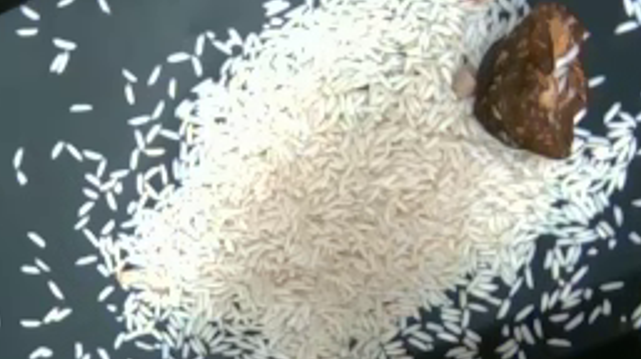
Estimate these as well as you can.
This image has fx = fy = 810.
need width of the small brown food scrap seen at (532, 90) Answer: 2.9 centimeters.
